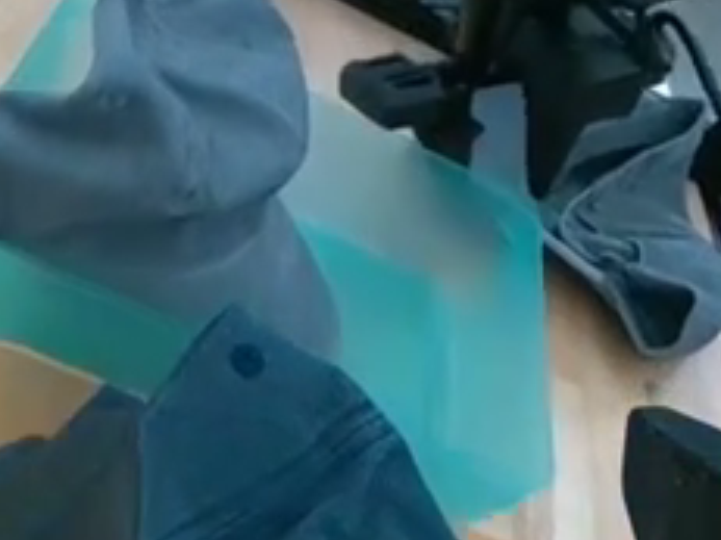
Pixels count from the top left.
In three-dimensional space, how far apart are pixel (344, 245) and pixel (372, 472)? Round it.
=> about 25 centimeters
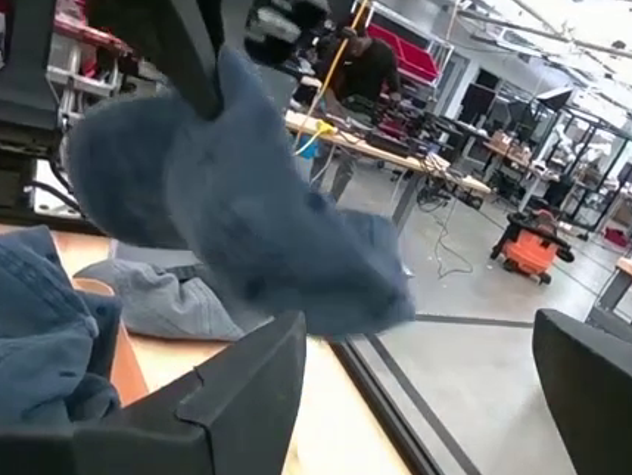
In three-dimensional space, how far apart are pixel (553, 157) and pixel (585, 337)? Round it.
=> about 592 centimeters
